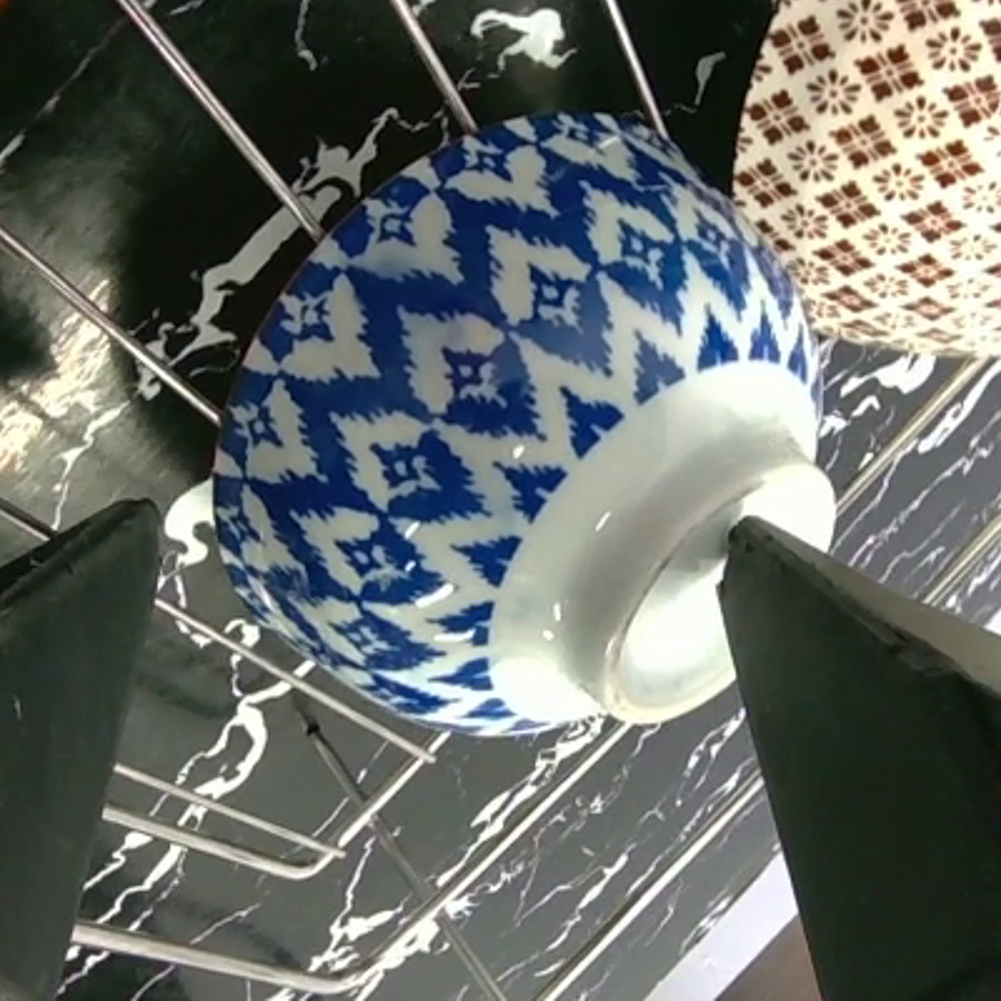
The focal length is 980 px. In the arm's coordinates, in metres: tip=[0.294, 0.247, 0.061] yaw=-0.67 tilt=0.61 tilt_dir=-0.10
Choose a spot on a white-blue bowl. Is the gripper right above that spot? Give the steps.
White-blue bowl: pixel (516, 401)
Going straight down, the gripper lands at: (428, 538)
Offset right in the picture ≈ 0.010 m
Offset up in the picture ≈ 0.026 m
Picture right, in the arm's axes = (cos(yaw), sin(yaw)) = (cos(-0.67), sin(-0.67)) = (0.784, -0.621)
Picture up, in the arm's axes = (-sin(yaw), cos(yaw)) = (0.621, 0.784)
Move = offset right × picture right + offset up × picture up = 0.010 × (0.784, -0.621) + 0.026 × (0.621, 0.784) = (0.024, 0.014) m
Target = tip + move = (0.294, 0.247) + (0.024, 0.014) = (0.318, 0.261) m
Distance to move = √(0.024² + 0.014²) = 0.028 m
Lined up (within 0.02 m)? 0.028 ≥ 0.02, so no
